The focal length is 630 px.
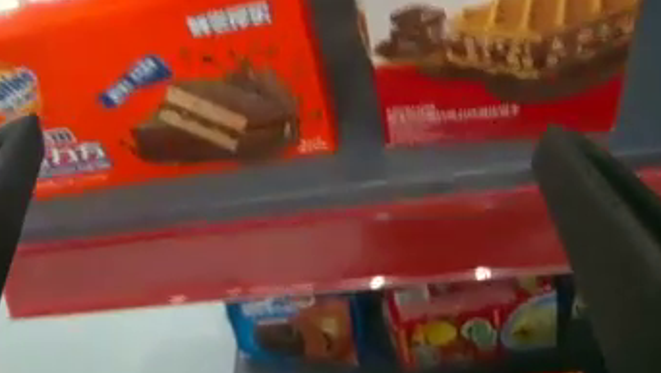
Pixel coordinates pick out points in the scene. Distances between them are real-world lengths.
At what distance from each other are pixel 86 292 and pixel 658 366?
274mm

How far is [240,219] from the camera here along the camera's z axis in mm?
292

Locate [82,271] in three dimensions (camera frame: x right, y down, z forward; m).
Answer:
(-0.125, 0.043, 0.305)

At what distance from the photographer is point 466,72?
0.266m

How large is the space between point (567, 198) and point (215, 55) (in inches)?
6.87

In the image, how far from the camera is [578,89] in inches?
10.63

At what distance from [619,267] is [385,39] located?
16.9 centimetres

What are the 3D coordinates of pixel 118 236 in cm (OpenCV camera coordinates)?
(-10.3, 2.4, 29.8)

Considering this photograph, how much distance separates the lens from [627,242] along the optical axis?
10.4 centimetres

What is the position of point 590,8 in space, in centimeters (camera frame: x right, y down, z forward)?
(9.3, -6.5, 24.4)

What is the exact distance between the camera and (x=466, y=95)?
0.274 m

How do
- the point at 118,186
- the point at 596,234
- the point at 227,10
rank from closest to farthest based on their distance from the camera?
the point at 596,234 → the point at 227,10 → the point at 118,186

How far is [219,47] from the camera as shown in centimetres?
25.8

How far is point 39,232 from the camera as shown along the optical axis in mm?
304

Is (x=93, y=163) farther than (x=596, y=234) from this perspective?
Yes

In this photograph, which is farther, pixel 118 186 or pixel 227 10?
pixel 118 186

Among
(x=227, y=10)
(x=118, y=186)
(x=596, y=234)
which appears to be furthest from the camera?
(x=118, y=186)

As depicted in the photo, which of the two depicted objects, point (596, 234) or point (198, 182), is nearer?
point (596, 234)

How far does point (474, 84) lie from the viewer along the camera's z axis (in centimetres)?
27.0

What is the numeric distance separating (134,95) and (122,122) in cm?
1.8

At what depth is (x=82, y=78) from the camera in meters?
0.267

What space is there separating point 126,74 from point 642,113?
0.726 ft

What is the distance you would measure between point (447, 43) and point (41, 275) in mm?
223
